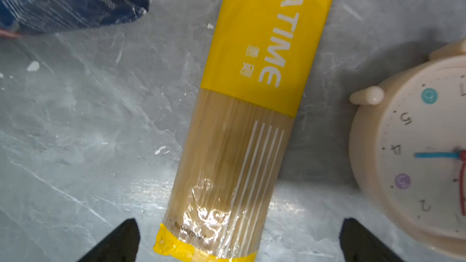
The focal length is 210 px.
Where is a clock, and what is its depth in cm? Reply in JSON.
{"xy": [434, 134], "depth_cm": 14.1}
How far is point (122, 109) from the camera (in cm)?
19.1
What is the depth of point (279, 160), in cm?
16.0
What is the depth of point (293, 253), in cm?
17.7
